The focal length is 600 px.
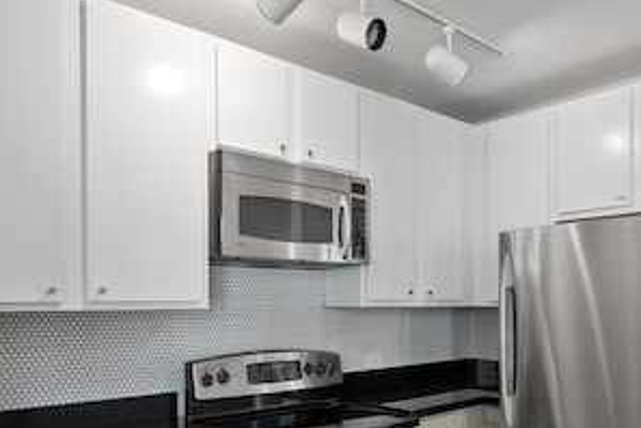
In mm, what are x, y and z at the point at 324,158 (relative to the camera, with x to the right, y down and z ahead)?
(41, -235, 2767)

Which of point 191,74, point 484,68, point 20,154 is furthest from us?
point 484,68

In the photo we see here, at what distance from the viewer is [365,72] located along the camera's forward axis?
318 centimetres

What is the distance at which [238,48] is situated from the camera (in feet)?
8.41

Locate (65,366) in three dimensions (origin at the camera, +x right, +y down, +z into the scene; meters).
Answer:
(-0.89, 0.56, 2.31)

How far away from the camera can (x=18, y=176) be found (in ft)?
6.70

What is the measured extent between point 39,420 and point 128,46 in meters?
1.32

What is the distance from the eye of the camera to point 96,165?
2.19 meters

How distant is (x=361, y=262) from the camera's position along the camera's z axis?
277cm

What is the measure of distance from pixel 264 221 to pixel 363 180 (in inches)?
23.4

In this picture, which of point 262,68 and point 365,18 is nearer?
point 365,18

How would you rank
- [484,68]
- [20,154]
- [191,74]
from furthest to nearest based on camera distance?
[484,68]
[191,74]
[20,154]

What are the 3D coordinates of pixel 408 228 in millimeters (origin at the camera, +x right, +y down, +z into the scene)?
(465, 76, 3049)

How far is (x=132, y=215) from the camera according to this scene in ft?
7.33

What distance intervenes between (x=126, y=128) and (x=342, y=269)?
117 centimetres

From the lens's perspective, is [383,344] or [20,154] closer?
[20,154]

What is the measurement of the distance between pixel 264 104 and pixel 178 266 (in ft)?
2.49

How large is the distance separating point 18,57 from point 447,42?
155 cm

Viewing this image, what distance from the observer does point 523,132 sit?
3.24m

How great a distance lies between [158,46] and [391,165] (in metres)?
1.18

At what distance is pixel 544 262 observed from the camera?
242 cm

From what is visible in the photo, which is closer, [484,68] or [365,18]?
[365,18]

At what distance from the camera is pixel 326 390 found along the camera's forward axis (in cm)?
293
